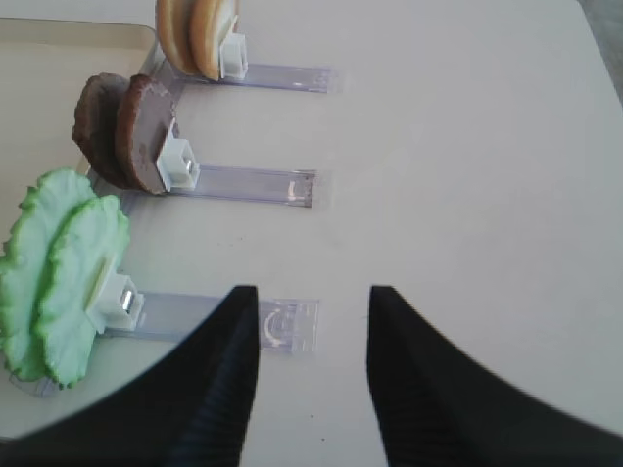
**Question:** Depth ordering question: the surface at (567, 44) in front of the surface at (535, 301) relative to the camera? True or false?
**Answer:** false

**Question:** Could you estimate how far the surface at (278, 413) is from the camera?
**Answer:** Looks like 28.4cm.

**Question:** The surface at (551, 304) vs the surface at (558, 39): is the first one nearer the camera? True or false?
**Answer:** true

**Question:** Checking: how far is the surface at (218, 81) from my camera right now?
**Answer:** It's roughly 44.4cm from the lens.

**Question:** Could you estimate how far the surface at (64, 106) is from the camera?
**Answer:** Depth: 41.2cm.

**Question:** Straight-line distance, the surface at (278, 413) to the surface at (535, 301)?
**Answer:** Straight line: 18.8cm.

